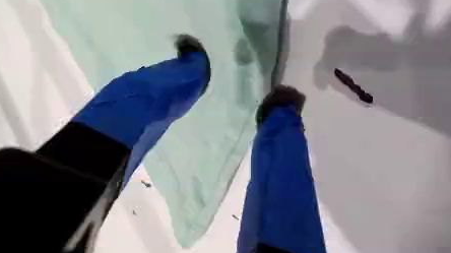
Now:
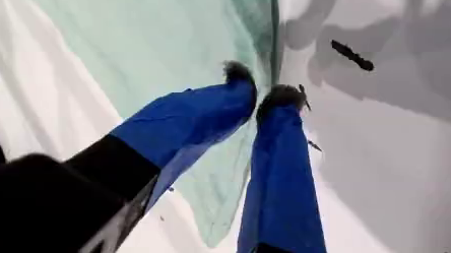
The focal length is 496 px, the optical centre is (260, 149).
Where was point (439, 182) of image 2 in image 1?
[423, 212]
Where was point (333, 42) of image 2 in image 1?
[337, 70]
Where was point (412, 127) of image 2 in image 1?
[404, 160]
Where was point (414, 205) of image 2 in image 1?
[397, 231]
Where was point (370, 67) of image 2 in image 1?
[369, 100]
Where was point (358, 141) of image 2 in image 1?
[349, 165]
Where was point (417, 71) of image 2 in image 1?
[415, 110]
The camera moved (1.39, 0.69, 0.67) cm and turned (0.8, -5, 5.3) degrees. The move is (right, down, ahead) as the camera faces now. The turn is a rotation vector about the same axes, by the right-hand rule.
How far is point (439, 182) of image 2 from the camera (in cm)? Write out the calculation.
Match in image 1: (423, 212)
Lens distortion: small
With the camera's turn undone = (423, 212) rotated by (-0.8, 5, -5.3) degrees = (478, 203)
Disparity in x = 478 - 439 = 39 px
Pixels from centre = 478 - 260 = 218 px
Depth = (focal length × move right - pixels from centre × move ahead) / disparity = (496 × 1.39 - 218 × 0.67) / 39 = (689.44 - 146.06) / 39 = 543.38 / 39 = 13.9 cm
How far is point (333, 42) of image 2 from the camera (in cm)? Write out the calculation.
Match in image 1: (337, 70)
Lens distortion: small
With the camera's turn undone = (337, 70) rotated by (-0.8, 5, -5.3) degrees = (374, 67)
Disparity in x = 374 - 333 = 41 px
Pixels from centre = 374 - 260 = 114 px
Depth = (focal length × move right - pixels from centre × move ahead) / disparity = (496 × 1.39 - 114 × 0.67) / 41 = (689.44 - 76.38) / 41 = 613.06 / 41 = 15.0 cm
